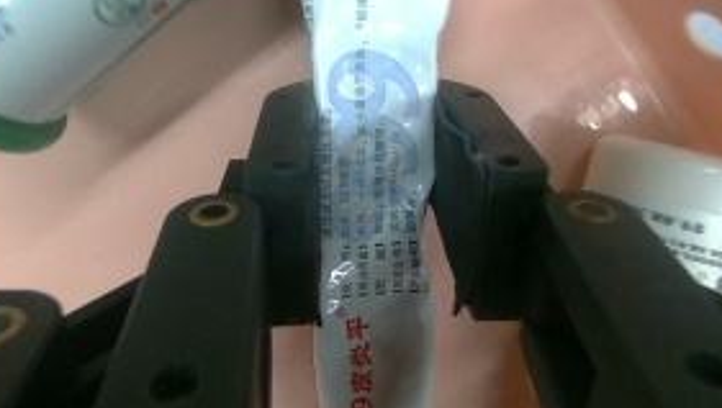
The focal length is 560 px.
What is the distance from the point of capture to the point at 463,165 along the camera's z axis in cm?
8.2

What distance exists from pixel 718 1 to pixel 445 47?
0.043 meters

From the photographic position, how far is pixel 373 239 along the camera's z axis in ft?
0.303

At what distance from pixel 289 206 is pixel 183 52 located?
4.4cm

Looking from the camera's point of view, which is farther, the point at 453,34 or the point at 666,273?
the point at 453,34

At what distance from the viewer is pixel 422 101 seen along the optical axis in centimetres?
8.8

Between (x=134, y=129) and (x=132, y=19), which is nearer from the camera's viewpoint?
(x=132, y=19)

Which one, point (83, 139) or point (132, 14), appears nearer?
point (132, 14)

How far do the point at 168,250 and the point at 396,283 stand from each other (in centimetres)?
3.9

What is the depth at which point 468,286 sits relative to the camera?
8.5cm

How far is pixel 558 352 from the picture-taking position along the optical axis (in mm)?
76

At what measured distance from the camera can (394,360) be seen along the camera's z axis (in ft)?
0.313

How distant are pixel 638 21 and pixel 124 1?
86mm

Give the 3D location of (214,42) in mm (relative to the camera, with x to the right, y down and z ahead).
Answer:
(-28, -30, 102)

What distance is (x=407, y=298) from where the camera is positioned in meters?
0.094

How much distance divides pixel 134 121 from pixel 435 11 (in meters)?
0.060

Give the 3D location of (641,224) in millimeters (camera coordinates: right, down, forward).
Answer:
(39, 3, 78)

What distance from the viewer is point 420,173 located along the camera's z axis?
0.296 ft

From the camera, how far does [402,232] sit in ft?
0.302

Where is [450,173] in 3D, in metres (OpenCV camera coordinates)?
(0.014, -0.005, 0.087)
